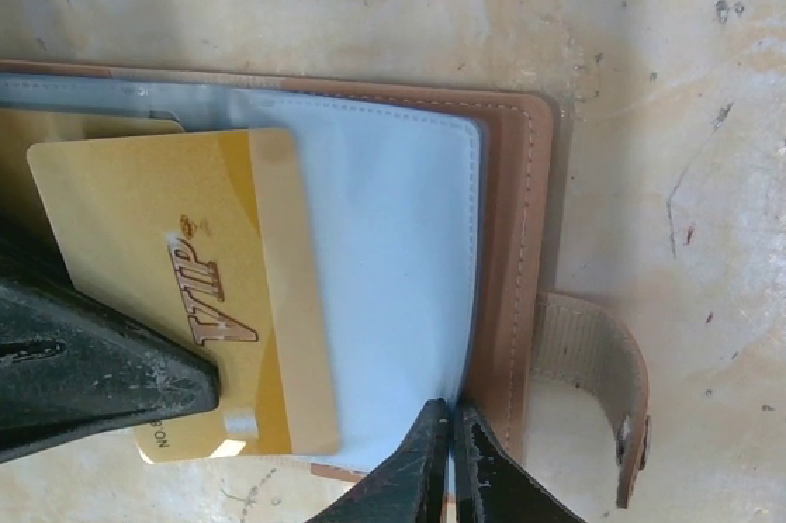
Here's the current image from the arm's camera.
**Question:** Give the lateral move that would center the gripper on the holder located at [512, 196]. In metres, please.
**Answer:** Right: 0.013m

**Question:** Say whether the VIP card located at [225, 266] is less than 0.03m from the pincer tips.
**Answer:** Nope

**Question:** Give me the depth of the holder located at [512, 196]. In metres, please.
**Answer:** ~0.128m

